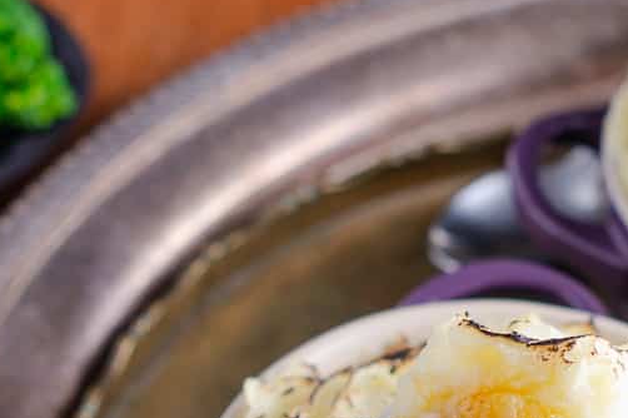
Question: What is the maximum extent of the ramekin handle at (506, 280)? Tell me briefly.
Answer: That's around 3.7 centimetres.

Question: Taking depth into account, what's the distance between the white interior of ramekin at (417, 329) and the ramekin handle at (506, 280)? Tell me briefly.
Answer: About 2.5 centimetres apart.

